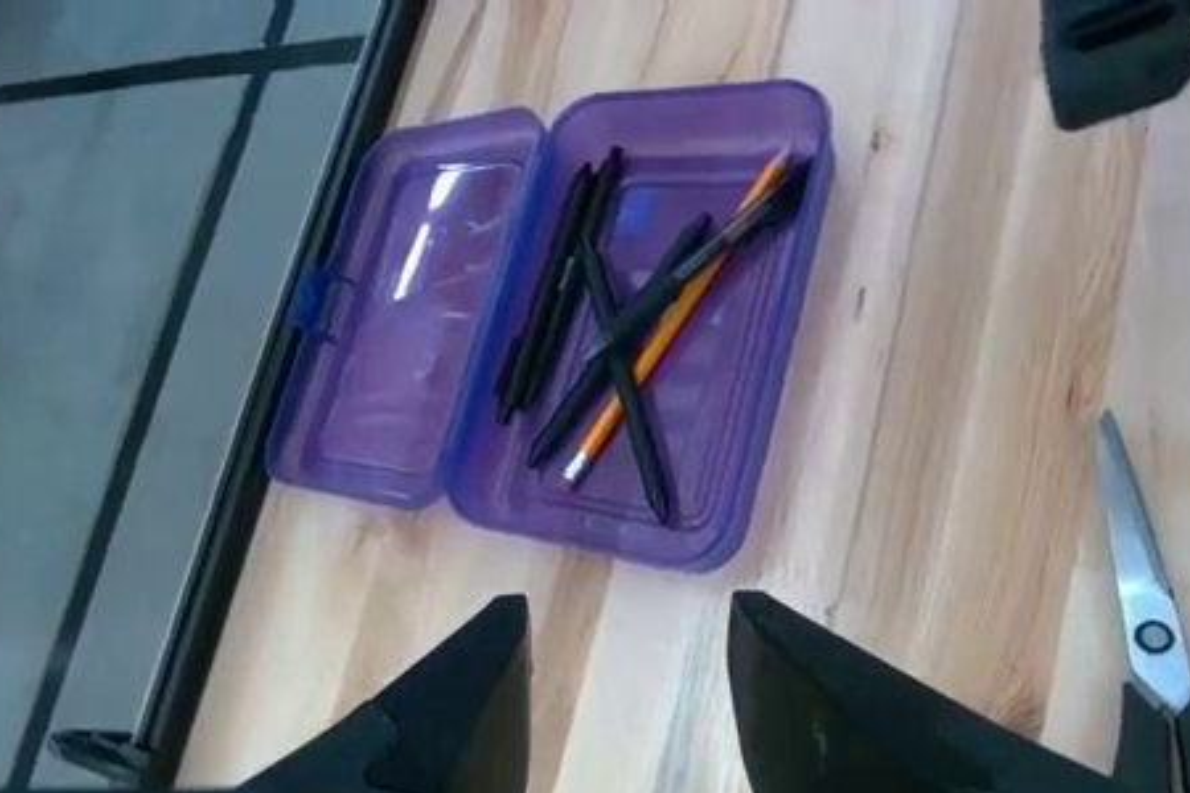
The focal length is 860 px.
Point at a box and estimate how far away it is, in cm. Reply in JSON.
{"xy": [390, 437], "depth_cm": 45.9}
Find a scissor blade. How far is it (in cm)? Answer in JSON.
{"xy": [1162, 662], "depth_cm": 27.9}
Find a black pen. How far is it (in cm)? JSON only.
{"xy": [620, 368], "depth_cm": 39.5}
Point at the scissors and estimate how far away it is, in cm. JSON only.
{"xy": [1178, 765], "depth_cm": 27.1}
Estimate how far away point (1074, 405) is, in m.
0.315
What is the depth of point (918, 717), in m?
0.072
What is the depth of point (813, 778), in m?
0.080
